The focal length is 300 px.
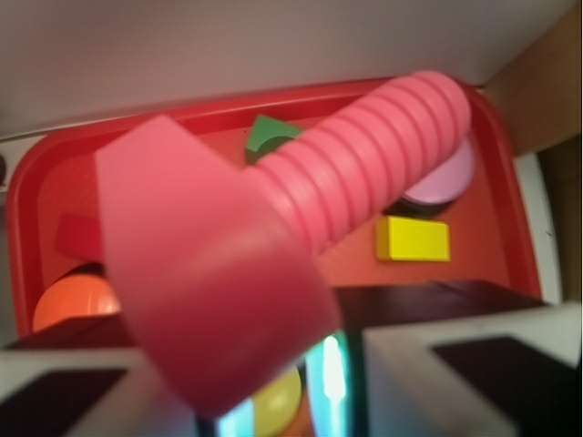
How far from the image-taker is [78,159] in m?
0.227

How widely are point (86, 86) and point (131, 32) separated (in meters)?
0.064

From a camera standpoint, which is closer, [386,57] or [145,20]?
[145,20]

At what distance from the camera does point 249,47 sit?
189mm

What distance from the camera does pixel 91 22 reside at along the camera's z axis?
152 mm

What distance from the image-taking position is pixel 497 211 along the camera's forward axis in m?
0.239

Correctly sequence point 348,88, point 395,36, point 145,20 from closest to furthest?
point 145,20 → point 395,36 → point 348,88

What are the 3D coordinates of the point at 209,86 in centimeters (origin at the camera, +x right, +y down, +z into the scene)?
(-5.1, -10.1, 22.1)

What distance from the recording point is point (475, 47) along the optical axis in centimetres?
20.3

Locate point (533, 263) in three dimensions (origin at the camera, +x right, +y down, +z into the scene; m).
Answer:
(0.204, 0.032, 0.223)

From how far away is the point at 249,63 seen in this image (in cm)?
20.3

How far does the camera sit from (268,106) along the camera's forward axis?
228 mm

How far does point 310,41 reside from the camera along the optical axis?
189 mm

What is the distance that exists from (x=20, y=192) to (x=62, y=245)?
57 millimetres

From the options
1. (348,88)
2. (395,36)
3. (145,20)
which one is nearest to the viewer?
(145,20)

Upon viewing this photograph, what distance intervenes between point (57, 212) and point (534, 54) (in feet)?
1.228

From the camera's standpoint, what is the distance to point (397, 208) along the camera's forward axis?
8.69 inches

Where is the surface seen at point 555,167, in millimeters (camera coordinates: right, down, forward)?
(249, -50, 246)

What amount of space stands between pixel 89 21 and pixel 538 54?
293 millimetres

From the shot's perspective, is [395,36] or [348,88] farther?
[348,88]

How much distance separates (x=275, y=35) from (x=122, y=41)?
0.302ft

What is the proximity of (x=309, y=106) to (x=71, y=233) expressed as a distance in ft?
0.656

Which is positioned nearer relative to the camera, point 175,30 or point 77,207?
point 175,30
